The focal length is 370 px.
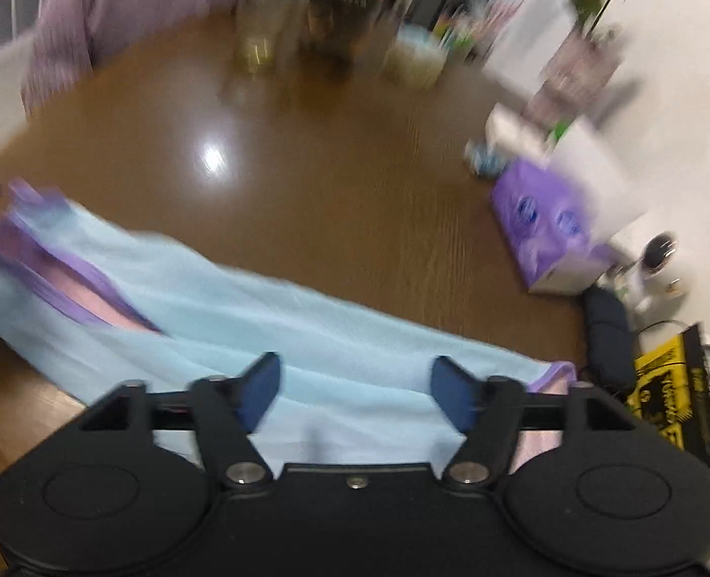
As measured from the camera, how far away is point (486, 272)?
1.110 ft

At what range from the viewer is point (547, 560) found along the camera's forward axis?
0.036 meters

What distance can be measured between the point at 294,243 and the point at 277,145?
0.121m

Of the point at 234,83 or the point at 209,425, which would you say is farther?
the point at 234,83

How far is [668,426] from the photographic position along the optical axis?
9.72 inches

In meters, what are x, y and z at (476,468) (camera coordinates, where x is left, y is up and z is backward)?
(-0.021, -0.032, -0.058)

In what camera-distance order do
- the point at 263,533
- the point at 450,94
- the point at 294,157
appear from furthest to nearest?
the point at 450,94 > the point at 294,157 > the point at 263,533

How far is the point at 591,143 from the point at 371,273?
0.875 feet

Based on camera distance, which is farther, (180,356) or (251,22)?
(251,22)

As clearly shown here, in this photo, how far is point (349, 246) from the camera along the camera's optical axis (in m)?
0.299

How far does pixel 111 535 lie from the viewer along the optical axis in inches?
1.40

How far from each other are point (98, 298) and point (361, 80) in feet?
1.490

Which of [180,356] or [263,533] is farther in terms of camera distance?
[180,356]

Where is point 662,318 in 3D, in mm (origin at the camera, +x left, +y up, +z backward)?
(-396, -44, -367)

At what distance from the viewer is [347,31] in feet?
1.507

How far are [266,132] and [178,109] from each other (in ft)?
0.331

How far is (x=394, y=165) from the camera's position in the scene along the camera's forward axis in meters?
0.383

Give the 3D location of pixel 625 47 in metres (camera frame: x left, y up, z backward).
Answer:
(-0.628, 0.552, -0.568)

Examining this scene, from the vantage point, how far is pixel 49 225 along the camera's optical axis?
0.675 feet

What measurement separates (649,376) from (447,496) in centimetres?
38.5

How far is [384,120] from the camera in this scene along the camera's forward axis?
43.4 cm

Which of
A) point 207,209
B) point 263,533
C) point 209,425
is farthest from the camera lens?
point 207,209

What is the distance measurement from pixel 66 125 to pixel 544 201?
1.590 ft
